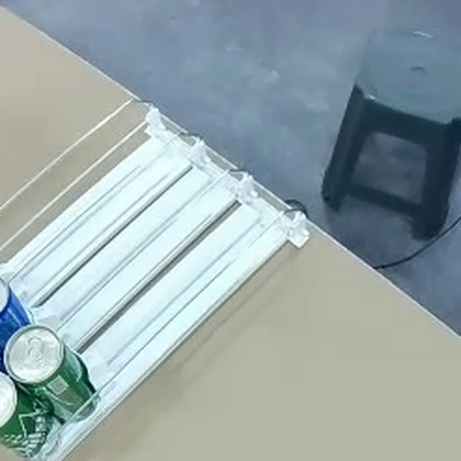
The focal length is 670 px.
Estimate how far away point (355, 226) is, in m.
1.751
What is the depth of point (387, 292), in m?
0.692
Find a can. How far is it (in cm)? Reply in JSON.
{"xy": [38, 359], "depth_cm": 53.3}
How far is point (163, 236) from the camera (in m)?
0.728
